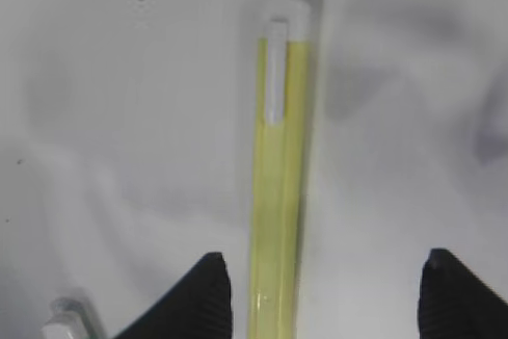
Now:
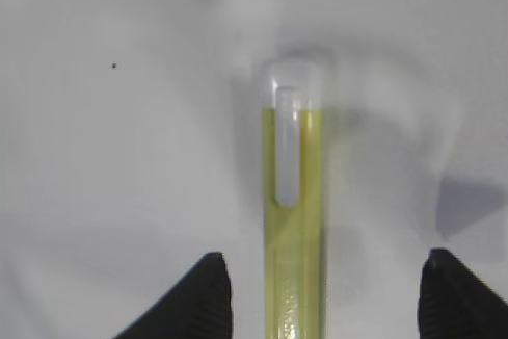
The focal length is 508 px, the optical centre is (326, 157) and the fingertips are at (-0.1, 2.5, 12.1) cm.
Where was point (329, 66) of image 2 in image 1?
[317, 2]
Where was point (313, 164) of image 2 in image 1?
[296, 90]
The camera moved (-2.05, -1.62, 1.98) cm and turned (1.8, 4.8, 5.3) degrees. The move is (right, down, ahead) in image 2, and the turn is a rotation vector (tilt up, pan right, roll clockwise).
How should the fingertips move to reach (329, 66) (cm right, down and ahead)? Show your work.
Same point in image 1: (317, 2)
Lens distortion: small
With the camera's turn undone = (317, 2) rotated by (-1.8, -4.8, -5.3) degrees = (261, 22)
Disparity in x = 261 - 329 = -68 px
Pixels from centre = 261 - 326 = -65 px
Depth = (focal length * move right - pixels from centre * move ahead) / disparity = (508 * (-2.05) - (-65) * 1.98) / (-68) = (-1041.4 - (-128.7)) / (-68) = -912.7 / (-68) = 13.4 cm
Right of the camera = (x - centre x) * depth / focal length = (329 - 326) * 13.4 / 508 = 0.1 cm
Down from the camera = (y - centre y) * depth / focal length = (66 - 157) * 13.4 / 508 = -2.4 cm
Offset = (right, down, depth) - fingertips = (0.1, -2.4, 13.4) - (-0.1, 2.5, 12.1) = (0.2, -4.9, 1.3) cm
Between the fingers? no
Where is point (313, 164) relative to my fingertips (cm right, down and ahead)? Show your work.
Same point in image 1: (296, 90)
Lens distortion: small
With the camera's turn undone = (296, 90) rotated by (-1.8, -4.8, -5.3) degrees = (248, 111)
Disparity in x = 248 - 313 = -65 px
Pixels from centre = 248 - 326 = -78 px
Depth = (focal length * move right - pixels from centre * move ahead) / disparity = (508 * (-2.05) - (-78) * 1.98) / (-65) = (-1041.4 - (-154.44)) / (-65) = -886.96 / (-65) = 13.6 cm
Right of the camera = (x - centre x) * depth / focal length = (313 - 326) * 13.6 / 508 = -0.3 cm
Down from the camera = (y - centre y) * depth / focal length = (164 - 157) * 13.6 / 508 = 0.2 cm
Offset = (right, down, depth) - fingertips = (-0.3, 0.2, 13.6) - (-0.1, 2.5, 12.1) = (-0.2, -2.3, 1.5) cm
Between the fingers? no
